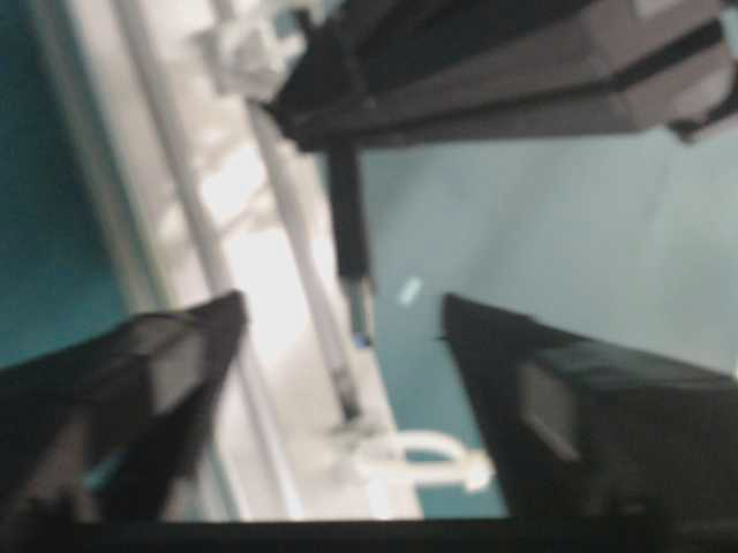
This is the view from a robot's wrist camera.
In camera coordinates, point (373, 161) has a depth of 27.7 cm.
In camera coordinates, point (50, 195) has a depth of 19.7 cm.
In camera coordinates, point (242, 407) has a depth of 19.9 cm.
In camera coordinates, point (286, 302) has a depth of 21.1 cm.
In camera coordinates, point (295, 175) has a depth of 21.7 cm.
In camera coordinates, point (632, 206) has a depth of 39.8 cm.
